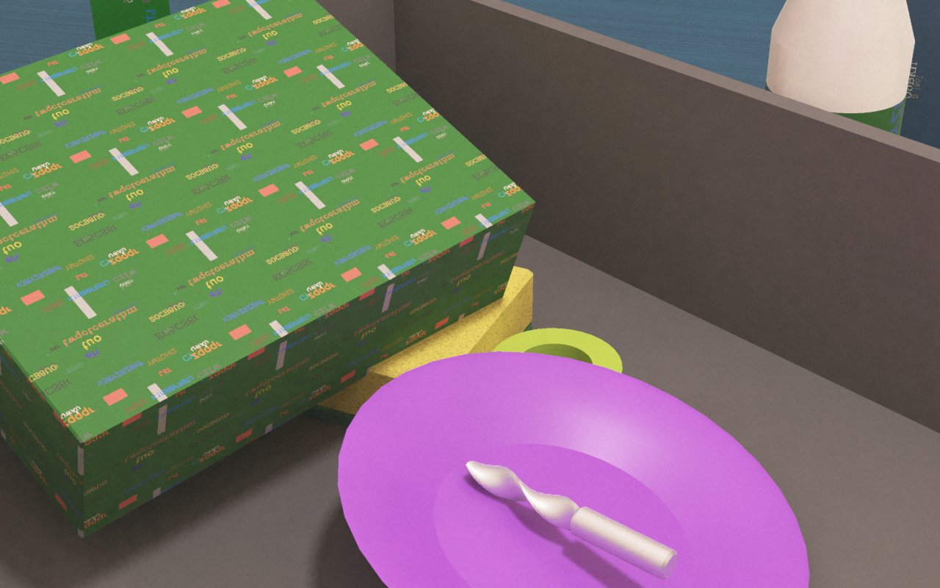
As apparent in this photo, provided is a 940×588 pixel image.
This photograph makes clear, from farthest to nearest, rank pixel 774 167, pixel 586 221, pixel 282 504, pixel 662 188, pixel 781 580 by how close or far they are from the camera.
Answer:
1. pixel 586 221
2. pixel 662 188
3. pixel 774 167
4. pixel 282 504
5. pixel 781 580

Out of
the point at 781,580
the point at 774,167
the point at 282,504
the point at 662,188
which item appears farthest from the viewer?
the point at 662,188

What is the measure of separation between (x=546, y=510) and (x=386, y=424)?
0.067 m

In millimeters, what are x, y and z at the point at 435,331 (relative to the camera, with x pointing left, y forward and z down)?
(15, 587, 16)

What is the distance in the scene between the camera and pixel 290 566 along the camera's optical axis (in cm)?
51.6

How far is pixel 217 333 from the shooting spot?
19.38 inches

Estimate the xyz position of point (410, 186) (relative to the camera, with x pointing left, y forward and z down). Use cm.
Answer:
(2.4, 56.0, -4.3)

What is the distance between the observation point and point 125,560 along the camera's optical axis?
519 millimetres

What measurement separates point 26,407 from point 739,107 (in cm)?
31.5

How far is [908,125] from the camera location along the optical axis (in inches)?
27.08

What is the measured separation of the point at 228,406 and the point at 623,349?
0.207 meters

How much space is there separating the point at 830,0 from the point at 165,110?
274 mm

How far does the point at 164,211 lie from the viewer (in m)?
0.525

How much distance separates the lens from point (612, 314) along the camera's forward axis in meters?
0.665

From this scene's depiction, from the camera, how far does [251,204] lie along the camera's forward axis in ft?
1.758

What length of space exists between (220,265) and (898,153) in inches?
10.45

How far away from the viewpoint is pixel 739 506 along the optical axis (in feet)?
1.725

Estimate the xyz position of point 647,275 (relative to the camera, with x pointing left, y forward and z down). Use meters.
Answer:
(-0.086, 0.677, -0.009)

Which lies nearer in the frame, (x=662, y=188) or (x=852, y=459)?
(x=852, y=459)

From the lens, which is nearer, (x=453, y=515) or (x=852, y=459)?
(x=453, y=515)

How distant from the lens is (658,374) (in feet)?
2.039

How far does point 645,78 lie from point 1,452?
12.66 inches

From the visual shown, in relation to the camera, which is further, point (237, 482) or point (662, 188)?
point (662, 188)
